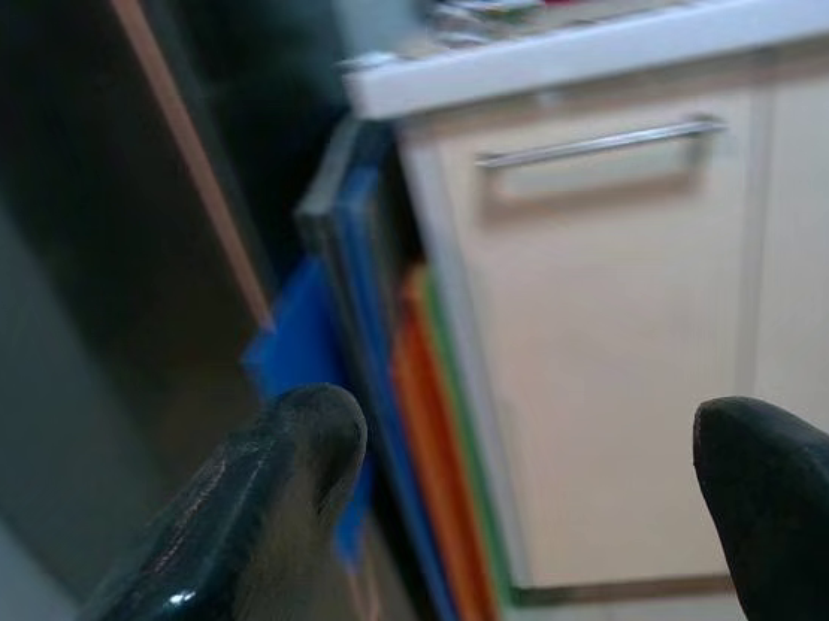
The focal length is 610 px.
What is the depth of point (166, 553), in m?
0.059
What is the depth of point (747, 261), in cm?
58.7
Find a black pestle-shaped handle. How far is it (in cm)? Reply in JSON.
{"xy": [256, 553], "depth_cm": 6.2}
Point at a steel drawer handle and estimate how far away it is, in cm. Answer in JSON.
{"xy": [701, 126], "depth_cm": 51.8}
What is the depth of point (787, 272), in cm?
59.1
